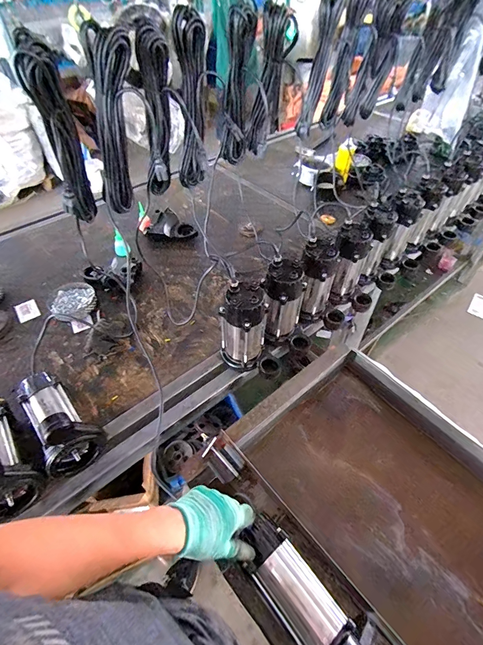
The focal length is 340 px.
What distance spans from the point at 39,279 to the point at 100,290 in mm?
238

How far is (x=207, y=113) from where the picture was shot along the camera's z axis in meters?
0.909

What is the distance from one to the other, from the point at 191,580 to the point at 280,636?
0.776 m

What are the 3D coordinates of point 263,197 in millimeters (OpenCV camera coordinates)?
(95, -529, 1449)

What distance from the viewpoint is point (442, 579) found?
678 millimetres

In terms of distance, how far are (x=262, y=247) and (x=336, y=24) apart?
63.3 centimetres

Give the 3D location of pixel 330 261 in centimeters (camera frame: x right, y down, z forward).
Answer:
(21.8, -15.0, 83.8)

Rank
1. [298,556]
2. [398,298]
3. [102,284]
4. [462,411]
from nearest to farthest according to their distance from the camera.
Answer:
[298,556] < [102,284] < [462,411] < [398,298]

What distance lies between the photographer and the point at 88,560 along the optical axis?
40.0 cm

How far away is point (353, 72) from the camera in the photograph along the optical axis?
1075mm

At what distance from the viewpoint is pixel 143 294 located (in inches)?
41.38

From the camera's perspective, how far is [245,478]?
70.6cm

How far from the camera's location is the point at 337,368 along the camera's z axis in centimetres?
94.9

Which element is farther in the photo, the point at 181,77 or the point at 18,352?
the point at 18,352

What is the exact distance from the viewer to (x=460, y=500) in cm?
83.7

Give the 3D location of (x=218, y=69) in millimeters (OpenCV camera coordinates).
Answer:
(-54, -595, 805)

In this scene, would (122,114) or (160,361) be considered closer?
(122,114)

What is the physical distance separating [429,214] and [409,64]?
623 millimetres

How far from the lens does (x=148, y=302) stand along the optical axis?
1028 mm

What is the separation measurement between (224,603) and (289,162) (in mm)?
1878

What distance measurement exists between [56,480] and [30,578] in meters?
0.364

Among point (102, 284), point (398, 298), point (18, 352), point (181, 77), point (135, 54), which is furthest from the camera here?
point (398, 298)

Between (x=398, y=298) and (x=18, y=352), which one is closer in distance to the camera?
(x=18, y=352)
